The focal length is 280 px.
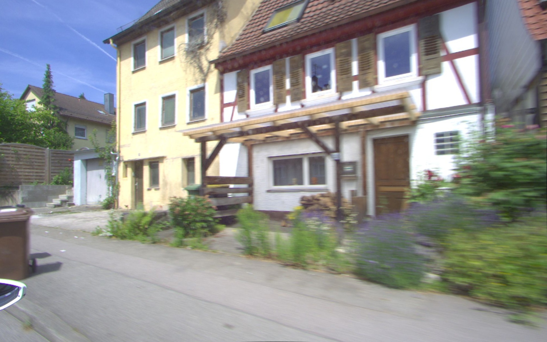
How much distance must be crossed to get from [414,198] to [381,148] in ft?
4.36

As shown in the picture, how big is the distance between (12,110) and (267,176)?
17.5 meters

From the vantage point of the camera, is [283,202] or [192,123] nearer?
[283,202]

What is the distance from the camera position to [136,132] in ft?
37.7

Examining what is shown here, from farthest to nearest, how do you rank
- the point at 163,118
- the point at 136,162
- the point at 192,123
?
the point at 136,162 → the point at 163,118 → the point at 192,123

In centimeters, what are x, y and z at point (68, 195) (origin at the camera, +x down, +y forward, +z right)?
(89, 1336, -983)

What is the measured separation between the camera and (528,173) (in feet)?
9.76

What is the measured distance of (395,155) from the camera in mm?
6534

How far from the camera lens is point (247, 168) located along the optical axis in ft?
28.1

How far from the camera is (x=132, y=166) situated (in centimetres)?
1146

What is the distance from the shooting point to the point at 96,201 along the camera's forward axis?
13.1 m

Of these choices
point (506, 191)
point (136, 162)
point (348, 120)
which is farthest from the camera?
point (136, 162)

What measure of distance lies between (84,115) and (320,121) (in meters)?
30.8

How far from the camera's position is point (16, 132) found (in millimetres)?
16644

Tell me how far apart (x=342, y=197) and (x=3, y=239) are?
489 cm

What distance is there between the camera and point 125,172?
11758 mm

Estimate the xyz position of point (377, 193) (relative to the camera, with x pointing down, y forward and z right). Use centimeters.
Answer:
(40, 671, 248)

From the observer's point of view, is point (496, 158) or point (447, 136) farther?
point (447, 136)

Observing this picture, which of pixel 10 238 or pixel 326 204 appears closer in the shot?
pixel 10 238

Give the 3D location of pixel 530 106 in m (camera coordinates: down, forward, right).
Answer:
(-1.54, 6.38, 5.85)

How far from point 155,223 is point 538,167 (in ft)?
23.0

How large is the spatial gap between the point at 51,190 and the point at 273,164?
37.3 ft

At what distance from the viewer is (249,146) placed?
835 cm
